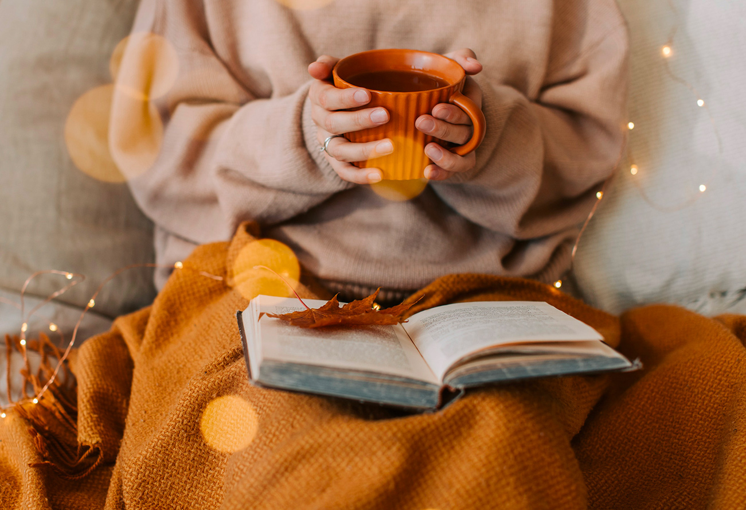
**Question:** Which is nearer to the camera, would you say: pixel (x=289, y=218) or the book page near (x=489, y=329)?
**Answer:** book page near (x=489, y=329)

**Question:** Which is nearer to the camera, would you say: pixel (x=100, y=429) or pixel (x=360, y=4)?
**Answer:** pixel (x=100, y=429)

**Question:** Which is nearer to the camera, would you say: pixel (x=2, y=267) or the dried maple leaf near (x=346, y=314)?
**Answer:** dried maple leaf near (x=346, y=314)

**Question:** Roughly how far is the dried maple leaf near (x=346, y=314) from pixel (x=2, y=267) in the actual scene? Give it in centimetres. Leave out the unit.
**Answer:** 39.2

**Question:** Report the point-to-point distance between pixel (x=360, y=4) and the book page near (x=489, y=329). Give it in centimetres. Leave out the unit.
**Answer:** 38.6

